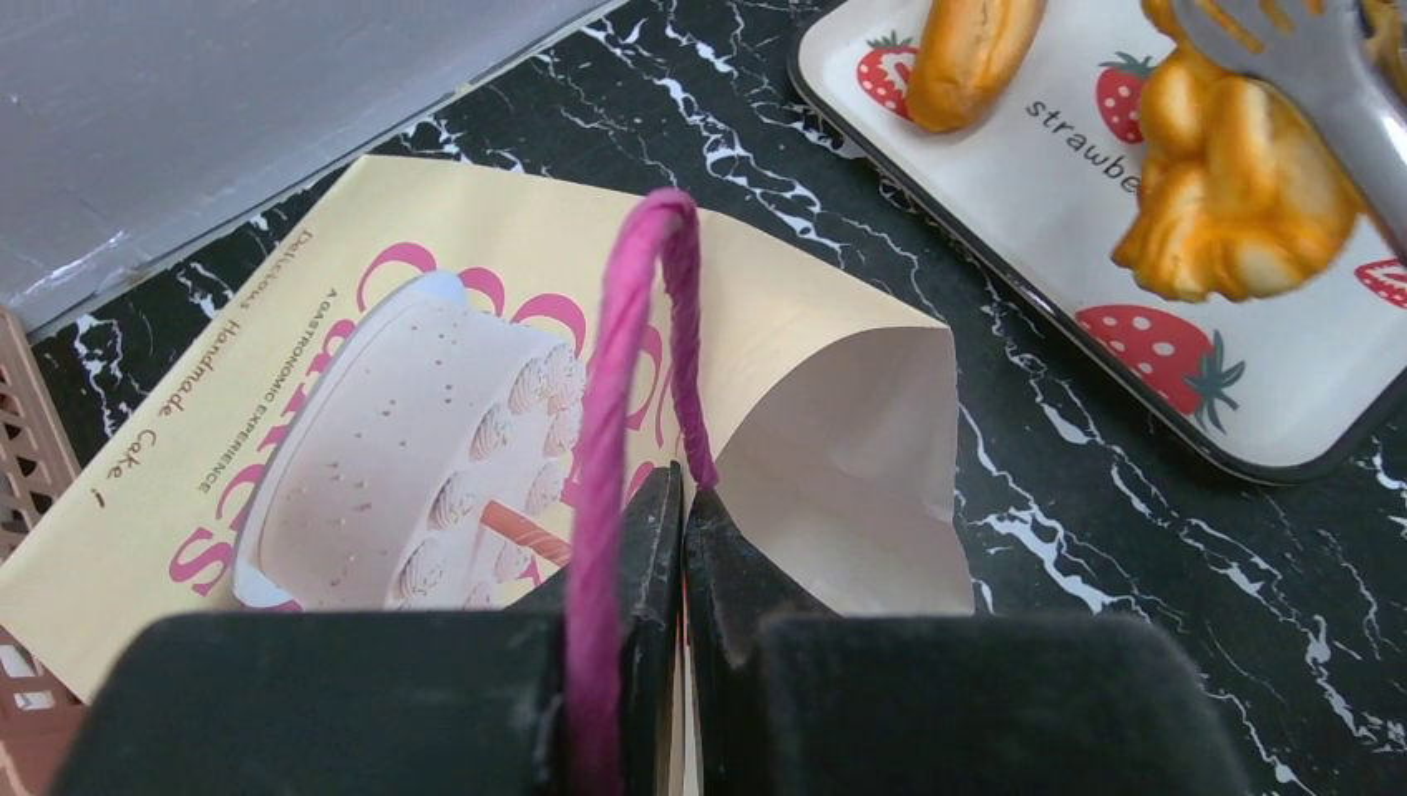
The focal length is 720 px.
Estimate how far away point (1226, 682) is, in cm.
31.0
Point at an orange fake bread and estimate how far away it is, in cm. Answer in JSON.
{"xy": [949, 65], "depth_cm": 36.8}
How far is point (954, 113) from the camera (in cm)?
38.1
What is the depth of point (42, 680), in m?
0.265
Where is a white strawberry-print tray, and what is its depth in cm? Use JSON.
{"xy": [1273, 380], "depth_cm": 35.0}
